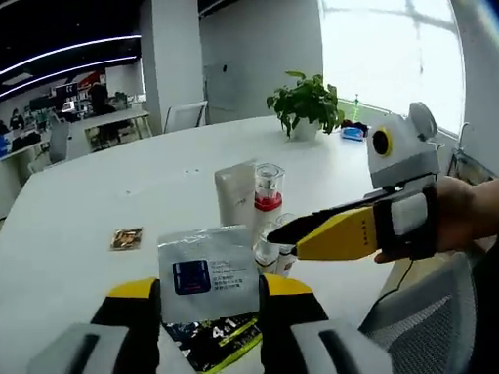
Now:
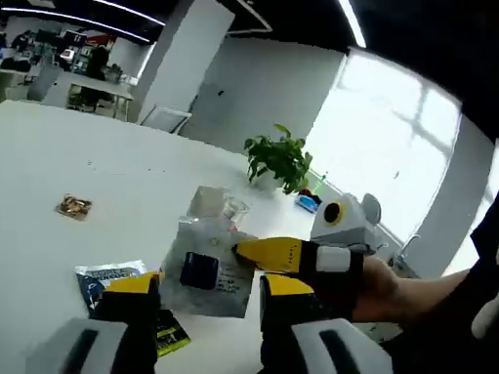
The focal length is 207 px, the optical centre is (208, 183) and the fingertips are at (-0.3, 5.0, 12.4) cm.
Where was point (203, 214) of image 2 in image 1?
[233, 198]
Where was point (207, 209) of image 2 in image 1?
[236, 191]
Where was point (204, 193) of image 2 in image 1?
[229, 175]
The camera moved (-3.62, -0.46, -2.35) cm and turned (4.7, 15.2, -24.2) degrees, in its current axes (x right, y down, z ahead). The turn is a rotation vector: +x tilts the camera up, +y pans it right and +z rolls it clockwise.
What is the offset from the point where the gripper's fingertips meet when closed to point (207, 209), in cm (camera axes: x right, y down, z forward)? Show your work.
Match in image 1: (236, 191)
Lens distortion: small
With the camera's turn undone = (236, 191) rotated by (-4.7, -15.2, 24.2) degrees = (173, 207)
Parallax in x = 173 - 207 = -34 px
Pixels from centre = 173 - 208 = -35 px
Depth = (focal length · move right - pixels from centre · move ahead) / parallax = (207 · (-3.62) - (-35) · (-2.35)) / (-34) = (-749.34 - 82.25) / (-34) = -831.59 / (-34) = 24.5 cm
Right of the camera = (x - centre x) · depth / focal length = (207 - 208) · 24.5 / 207 = -0.1 cm
Down from the camera = (y - centre y) · depth / focal length = (209 - 183) · 24.5 / 207 = 3.1 cm
From the fingertips = (right, down, depth) - fingertips = (-0.1, 3.1, 24.5) - (-0.3, 5.0, 12.4) = (0.2, -1.9, 12.1) cm
Would the fingertips close on that exact spot? no
